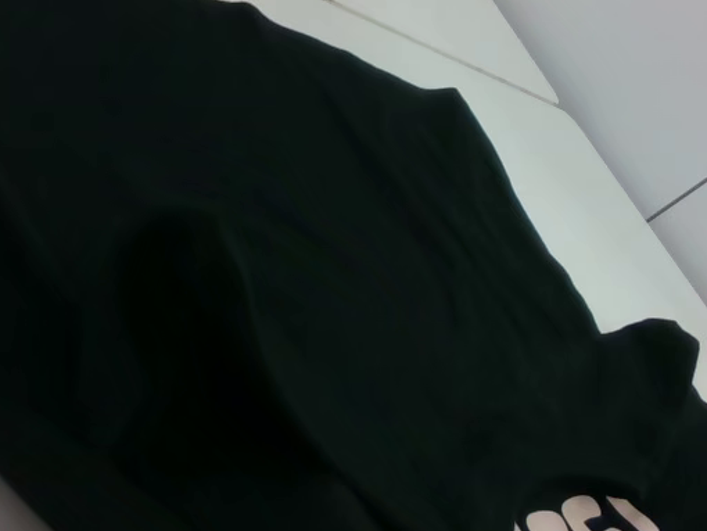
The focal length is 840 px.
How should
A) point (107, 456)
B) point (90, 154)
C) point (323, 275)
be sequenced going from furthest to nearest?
point (323, 275)
point (90, 154)
point (107, 456)

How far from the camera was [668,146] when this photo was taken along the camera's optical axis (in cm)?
98.9

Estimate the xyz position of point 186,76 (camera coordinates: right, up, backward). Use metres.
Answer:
(-0.077, 0.087, -0.396)

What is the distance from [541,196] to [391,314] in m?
0.381

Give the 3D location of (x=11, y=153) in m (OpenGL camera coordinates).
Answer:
(-0.114, 0.038, -0.287)

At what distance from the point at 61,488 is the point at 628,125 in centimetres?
91.3

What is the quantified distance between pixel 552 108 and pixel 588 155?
6.8 cm

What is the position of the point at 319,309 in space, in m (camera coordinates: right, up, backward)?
(-0.015, -0.019, -0.360)

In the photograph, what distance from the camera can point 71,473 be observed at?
0.751 ft

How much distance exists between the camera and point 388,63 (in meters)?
0.650

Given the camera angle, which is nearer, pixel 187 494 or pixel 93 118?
pixel 187 494

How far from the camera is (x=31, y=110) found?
0.308m

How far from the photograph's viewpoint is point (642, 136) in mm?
1004

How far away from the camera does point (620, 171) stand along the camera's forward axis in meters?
1.021

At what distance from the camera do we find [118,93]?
0.354 metres

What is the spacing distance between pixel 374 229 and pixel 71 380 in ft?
0.703

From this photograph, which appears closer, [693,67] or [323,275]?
[323,275]

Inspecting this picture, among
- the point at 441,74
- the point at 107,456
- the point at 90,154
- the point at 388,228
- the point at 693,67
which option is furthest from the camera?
the point at 693,67

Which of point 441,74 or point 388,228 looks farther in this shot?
point 441,74

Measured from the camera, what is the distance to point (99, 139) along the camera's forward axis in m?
0.326

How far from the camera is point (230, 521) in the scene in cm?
25.0

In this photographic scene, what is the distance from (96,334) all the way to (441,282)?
0.226 metres

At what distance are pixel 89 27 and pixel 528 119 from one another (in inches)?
22.88
